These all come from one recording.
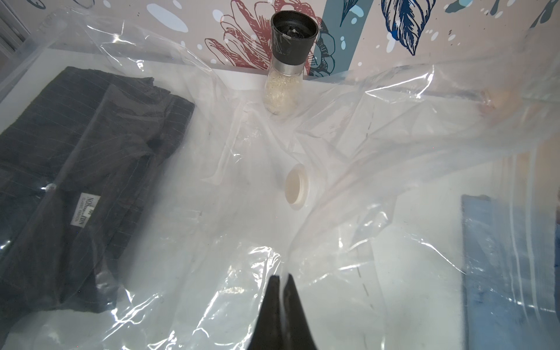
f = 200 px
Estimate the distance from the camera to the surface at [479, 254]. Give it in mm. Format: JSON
{"value_mm": 288}

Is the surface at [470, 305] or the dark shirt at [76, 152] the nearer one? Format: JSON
{"value": "dark shirt at [76, 152]"}

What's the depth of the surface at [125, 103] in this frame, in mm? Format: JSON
{"value_mm": 278}

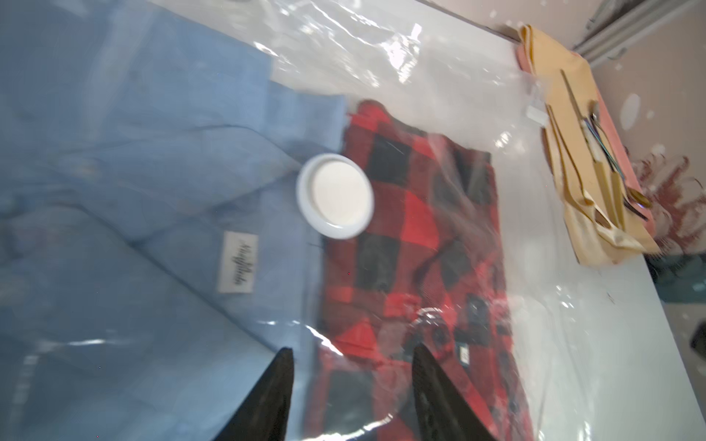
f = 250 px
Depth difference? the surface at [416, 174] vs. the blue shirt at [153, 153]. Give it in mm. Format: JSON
{"value_mm": 64}

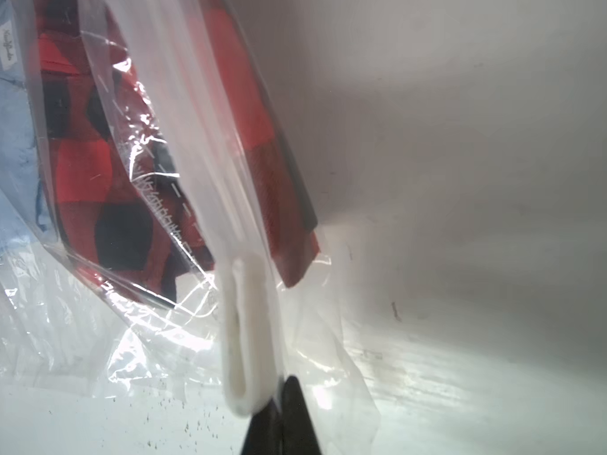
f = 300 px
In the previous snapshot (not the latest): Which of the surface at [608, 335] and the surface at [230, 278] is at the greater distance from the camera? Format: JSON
{"value": "surface at [608, 335]"}

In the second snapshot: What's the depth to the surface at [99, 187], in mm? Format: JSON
{"value_mm": 125}

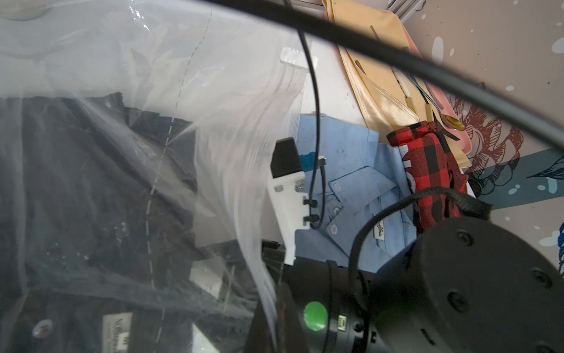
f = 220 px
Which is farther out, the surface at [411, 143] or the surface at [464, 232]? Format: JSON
{"value": "surface at [411, 143]"}

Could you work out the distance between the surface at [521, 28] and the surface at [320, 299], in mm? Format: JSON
{"value_mm": 629}

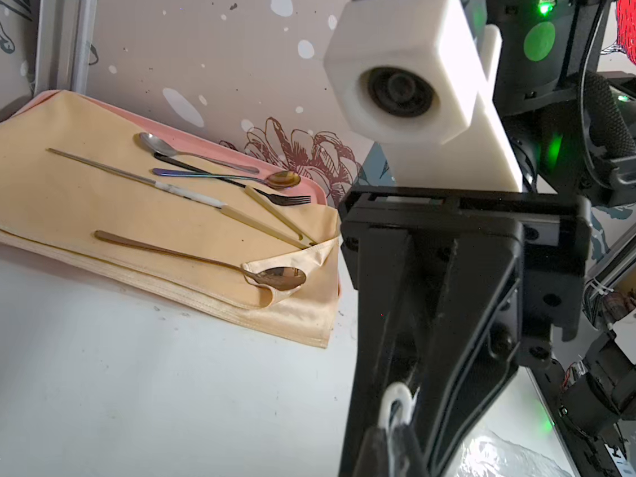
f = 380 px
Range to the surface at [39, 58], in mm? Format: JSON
{"value_mm": 548}

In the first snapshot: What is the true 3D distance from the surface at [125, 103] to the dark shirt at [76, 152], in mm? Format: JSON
{"value_mm": 95}

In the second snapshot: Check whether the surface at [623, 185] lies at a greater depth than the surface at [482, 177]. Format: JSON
{"value": true}

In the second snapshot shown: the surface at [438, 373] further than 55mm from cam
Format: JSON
{"value": true}

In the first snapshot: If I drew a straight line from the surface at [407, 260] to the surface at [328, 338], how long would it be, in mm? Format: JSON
{"value_mm": 144}

